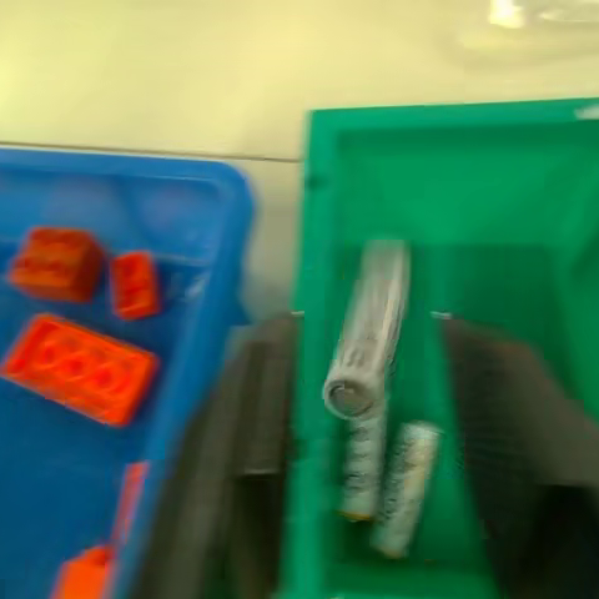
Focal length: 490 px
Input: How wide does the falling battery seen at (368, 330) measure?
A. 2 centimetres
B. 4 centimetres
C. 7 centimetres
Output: A. 2 centimetres
